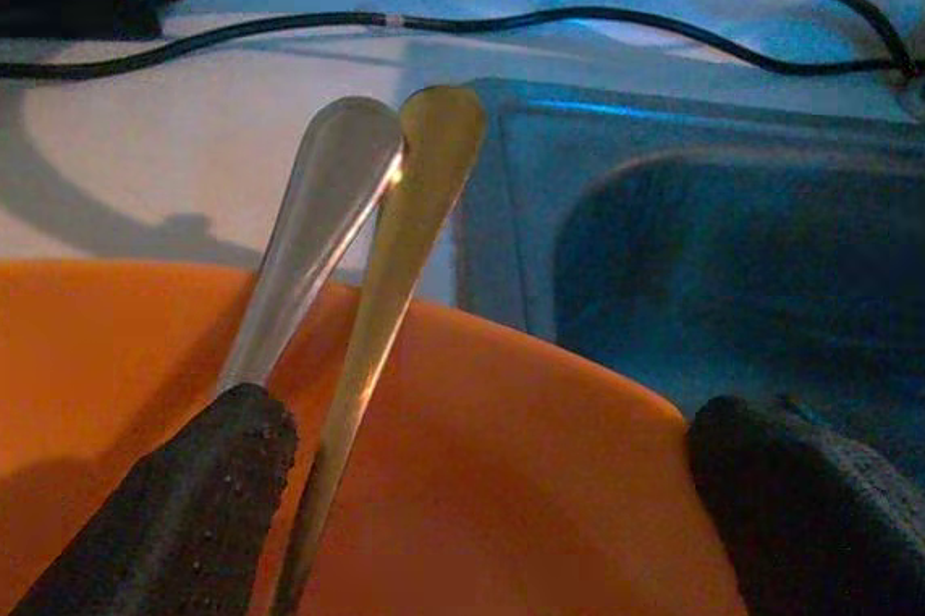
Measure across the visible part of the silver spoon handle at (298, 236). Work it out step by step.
Real size ≈ 5.1 cm
Edges: (230, 350), (380, 102)
Size in pixels = sqrt((380 - 230)^2 + (350 - 102)^2) = 290 px
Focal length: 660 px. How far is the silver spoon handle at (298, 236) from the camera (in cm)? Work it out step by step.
Distance from the camera = focal length * real size / size in pixels = 660 * 5.1 / 290 = 11.6 cm
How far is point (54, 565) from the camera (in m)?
0.06
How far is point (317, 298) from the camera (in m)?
0.11
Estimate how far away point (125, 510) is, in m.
0.07
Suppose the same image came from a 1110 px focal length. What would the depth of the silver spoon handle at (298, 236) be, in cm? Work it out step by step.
Distance from the camera = focal length * real size / size in pixels = 1110 * 5.1 / 290 = 19.5 cm
